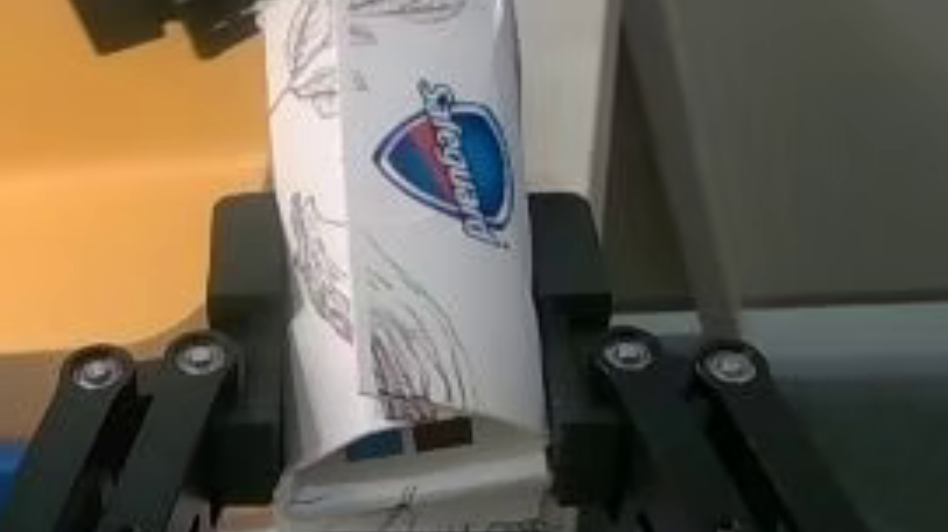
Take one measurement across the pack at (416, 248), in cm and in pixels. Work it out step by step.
Actual span ~ 2.7 cm
Opposite edges: (289, 253), (527, 245)
Apparent span = sqrt((527 - 289)**2 + (253 - 245)**2) = 238 px
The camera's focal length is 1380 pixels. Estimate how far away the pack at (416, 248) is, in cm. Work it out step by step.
Depth = focal length * actual span / apparent span = 1380 * 2.7 / 238 = 15.7 cm
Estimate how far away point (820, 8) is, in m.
1.005
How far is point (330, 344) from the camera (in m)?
0.150
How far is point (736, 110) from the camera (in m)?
1.088
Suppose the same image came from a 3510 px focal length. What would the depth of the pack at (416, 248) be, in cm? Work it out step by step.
Depth = focal length * actual span / apparent span = 3510 * 2.7 / 238 = 39.8 cm
